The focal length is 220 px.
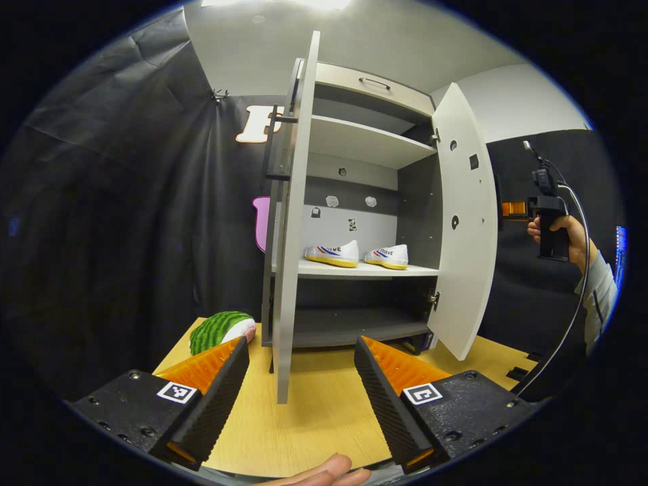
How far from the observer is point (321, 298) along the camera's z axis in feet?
2.434

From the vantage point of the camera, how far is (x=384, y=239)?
0.822 metres

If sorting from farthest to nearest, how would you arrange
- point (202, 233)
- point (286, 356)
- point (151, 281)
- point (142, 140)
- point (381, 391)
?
point (202, 233)
point (151, 281)
point (142, 140)
point (286, 356)
point (381, 391)

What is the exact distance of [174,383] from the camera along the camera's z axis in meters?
0.058

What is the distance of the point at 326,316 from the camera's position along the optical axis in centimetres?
62.8

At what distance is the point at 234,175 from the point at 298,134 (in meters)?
0.830

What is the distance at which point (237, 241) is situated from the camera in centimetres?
92.9

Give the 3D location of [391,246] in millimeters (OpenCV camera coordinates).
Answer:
(269, 13, 832)

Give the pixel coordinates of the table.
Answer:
(310,418)

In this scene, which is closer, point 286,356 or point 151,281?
point 286,356

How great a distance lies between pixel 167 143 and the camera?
544 mm

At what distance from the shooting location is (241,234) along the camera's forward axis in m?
0.933

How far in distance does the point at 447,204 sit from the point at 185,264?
1.018 m

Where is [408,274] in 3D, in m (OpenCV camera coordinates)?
(0.225, 0.093, 0.537)

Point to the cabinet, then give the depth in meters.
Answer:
(371, 145), 0.622 meters

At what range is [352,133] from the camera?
552 mm

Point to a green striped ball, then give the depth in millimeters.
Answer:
[219, 331], 468 millimeters

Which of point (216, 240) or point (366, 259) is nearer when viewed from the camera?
point (366, 259)

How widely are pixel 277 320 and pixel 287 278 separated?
3.10 inches

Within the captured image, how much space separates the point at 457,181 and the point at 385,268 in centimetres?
35.4
